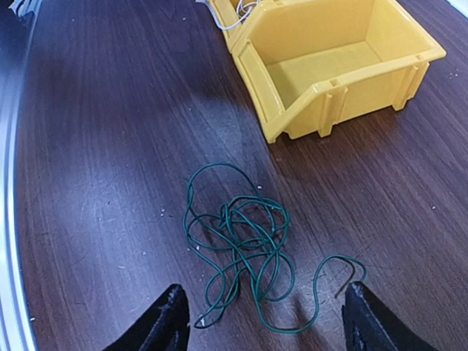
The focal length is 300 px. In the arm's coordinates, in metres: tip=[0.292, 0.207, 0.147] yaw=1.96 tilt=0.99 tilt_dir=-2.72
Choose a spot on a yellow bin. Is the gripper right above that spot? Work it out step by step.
Yellow bin: at (333, 55)
Spot straight below the gripper: (274, 307)
Offset right in the image ~ 0.079 m
Offset up in the image ~ 0.263 m
Image right, in the arm's axes = (cos(yaw), sin(yaw)) = (cos(1.96), sin(1.96)) = (-0.379, 0.925)
Image up, in the arm's axes = (-sin(yaw), cos(yaw)) = (-0.925, -0.379)
Move = offset right * image right + offset up * image up = 0.079 * (-0.379, 0.925) + 0.263 * (-0.925, -0.379) = (-0.273, -0.027) m
Goal = tip + move = (0.292, 0.207) + (-0.273, -0.027) = (0.019, 0.180) m
Distance to move = sqrt((-0.273)**2 + (-0.027)**2) = 0.274 m
Lined up (within 0.02 m)? 0.274 >= 0.02, so no
